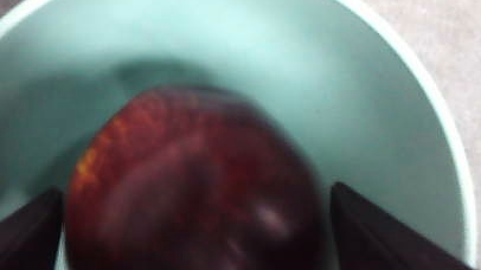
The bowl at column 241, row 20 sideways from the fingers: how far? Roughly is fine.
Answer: right: 1 cm
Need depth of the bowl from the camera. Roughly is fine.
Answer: about 14 cm
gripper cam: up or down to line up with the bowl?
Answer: up
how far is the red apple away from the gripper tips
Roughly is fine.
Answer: about 3 cm
